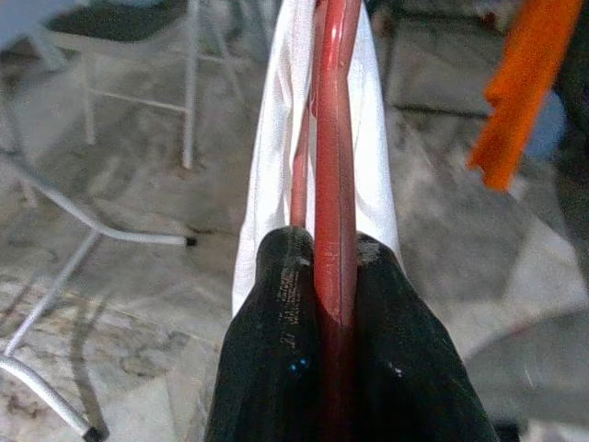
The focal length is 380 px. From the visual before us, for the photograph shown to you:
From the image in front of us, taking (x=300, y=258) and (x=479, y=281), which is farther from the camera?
(x=479, y=281)

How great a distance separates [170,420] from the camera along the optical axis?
77.4 cm

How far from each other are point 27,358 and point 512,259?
3.735ft

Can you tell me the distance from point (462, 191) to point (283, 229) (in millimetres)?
1052

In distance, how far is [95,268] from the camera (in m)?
0.961

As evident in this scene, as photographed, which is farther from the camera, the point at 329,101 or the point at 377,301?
the point at 329,101

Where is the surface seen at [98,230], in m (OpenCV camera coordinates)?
(-0.470, 0.022, 0.886)

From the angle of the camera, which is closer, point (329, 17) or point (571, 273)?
point (329, 17)

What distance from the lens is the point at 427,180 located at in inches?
41.62

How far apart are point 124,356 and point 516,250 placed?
95.2cm

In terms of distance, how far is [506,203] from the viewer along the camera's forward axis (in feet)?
3.239

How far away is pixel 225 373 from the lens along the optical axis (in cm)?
5.8

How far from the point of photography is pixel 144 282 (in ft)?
3.086

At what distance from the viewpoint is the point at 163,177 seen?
1.165 metres

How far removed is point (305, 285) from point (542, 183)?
1174 mm

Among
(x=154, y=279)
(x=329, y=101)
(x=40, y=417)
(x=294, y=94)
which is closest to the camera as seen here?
(x=329, y=101)

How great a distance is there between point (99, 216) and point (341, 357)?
114.7cm

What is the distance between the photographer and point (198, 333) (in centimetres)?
87.4

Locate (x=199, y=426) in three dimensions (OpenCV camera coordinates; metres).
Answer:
(-0.202, 0.425, 0.772)

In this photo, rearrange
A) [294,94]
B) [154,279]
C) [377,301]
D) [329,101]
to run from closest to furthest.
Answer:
[377,301] → [329,101] → [294,94] → [154,279]

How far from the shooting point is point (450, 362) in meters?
0.058

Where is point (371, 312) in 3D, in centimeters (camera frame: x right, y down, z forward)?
(1.2, 1.5, 6.2)

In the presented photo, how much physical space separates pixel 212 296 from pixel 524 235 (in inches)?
31.02
